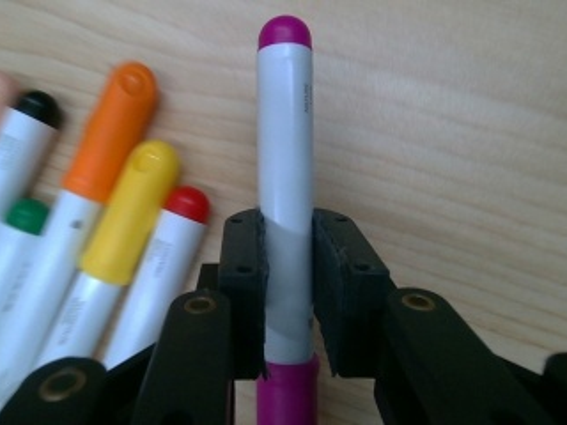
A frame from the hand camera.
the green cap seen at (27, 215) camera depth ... 126mm
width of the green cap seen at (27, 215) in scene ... 11mm
